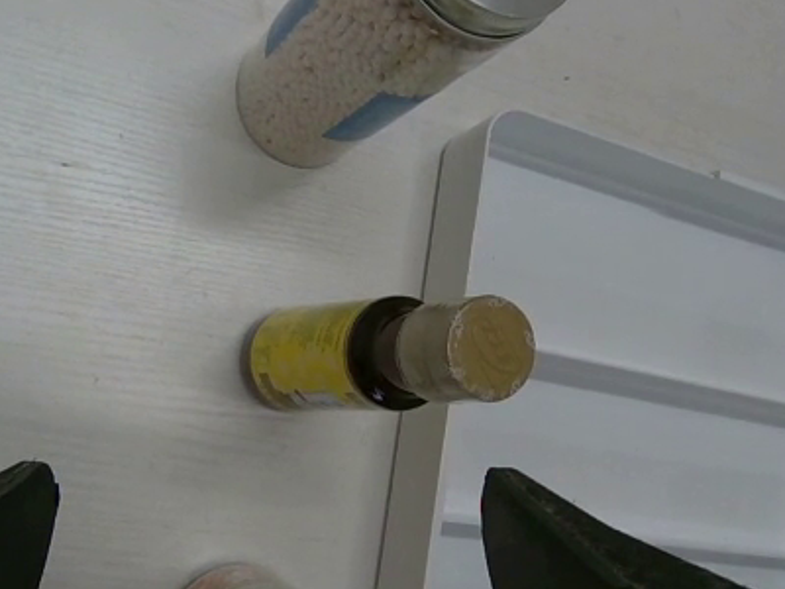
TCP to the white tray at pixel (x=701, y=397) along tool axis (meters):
0.182
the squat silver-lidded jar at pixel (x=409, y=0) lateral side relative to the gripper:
right
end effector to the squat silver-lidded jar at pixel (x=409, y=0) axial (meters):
0.135
